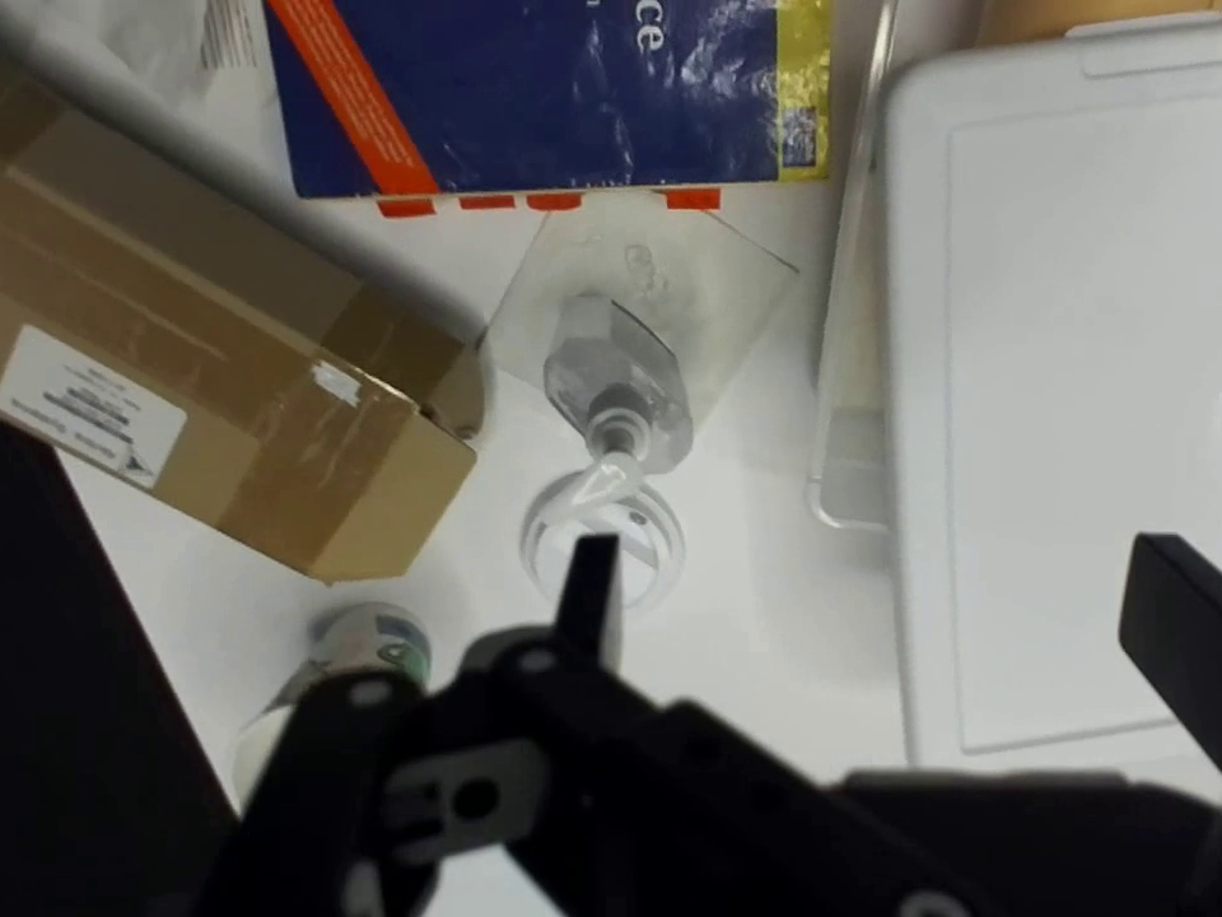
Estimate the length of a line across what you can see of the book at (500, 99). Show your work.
True span ≈ 23.7 cm
Edges: (280, 99), (826, 99)
Span in the image = 826 − 280 = 546 px
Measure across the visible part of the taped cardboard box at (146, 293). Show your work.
True span ≈ 14.3 cm
Edges: (54, 442), (210, 190)
Span in the image = √((210 − 54)² + (442 − 190)²) = 296 px
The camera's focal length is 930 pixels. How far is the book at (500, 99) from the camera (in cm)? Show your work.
Distance = focal length × true span / span in the image = 930 × 23.7 / 546 = 40.4 cm
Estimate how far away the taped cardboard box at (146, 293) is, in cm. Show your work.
Distance = focal length × true span / span in the image = 930 × 14.3 / 296 = 44.9 cm
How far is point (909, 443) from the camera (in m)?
0.392
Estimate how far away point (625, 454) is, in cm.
33.9
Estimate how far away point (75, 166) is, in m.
0.400
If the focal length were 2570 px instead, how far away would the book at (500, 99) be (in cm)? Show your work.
Distance = focal length × true span / span in the image = 2570 × 23.7 / 546 = 111.6 cm
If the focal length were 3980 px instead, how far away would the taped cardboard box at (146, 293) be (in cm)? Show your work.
Distance = focal length × true span / span in the image = 3980 × 14.3 / 296 = 192.3 cm
